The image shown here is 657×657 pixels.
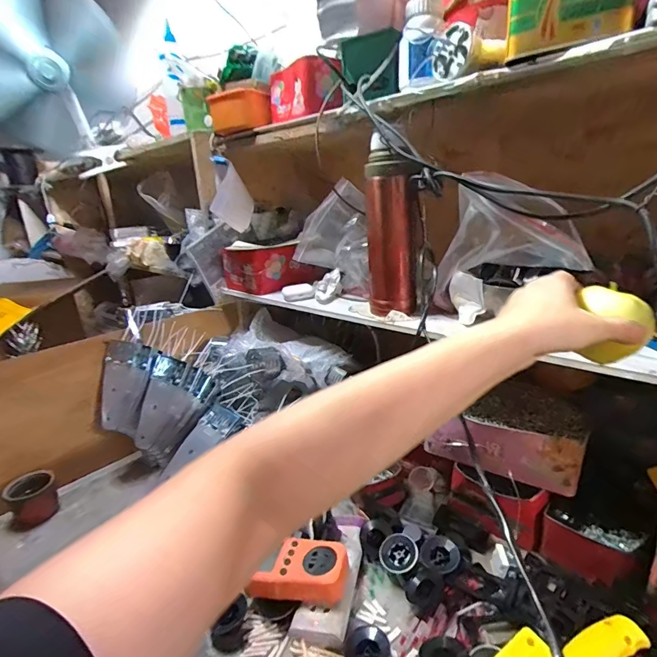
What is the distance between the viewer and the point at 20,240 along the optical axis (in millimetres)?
1884

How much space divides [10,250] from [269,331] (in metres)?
1.80

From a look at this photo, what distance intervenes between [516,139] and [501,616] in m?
0.71

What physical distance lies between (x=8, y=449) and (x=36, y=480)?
7.2 cm

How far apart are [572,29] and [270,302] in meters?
0.57

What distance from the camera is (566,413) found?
57.7 cm

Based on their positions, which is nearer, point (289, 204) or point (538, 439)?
point (538, 439)

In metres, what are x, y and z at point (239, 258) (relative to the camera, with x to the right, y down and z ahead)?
(-0.177, -0.139, 0.792)

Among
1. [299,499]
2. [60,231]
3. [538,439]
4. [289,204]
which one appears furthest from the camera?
[60,231]

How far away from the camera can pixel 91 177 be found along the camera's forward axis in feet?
3.58

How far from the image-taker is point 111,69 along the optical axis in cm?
139.7

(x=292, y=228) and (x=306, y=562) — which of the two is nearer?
(x=306, y=562)

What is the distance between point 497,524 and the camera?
0.57 metres

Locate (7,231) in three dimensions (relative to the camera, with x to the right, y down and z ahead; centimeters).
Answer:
(-143.3, -43.3, 177.7)

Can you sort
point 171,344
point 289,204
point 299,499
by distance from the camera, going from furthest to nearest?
point 289,204 → point 171,344 → point 299,499

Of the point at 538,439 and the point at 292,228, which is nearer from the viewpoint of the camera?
the point at 538,439

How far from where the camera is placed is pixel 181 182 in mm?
1108

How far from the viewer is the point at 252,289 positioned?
2.643 ft

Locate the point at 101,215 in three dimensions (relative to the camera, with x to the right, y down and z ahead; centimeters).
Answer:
(-80.5, -40.2, 141.1)

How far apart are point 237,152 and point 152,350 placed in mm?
460

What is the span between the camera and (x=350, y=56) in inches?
24.45

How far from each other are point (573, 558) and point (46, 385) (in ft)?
2.69

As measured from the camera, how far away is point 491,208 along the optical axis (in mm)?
459
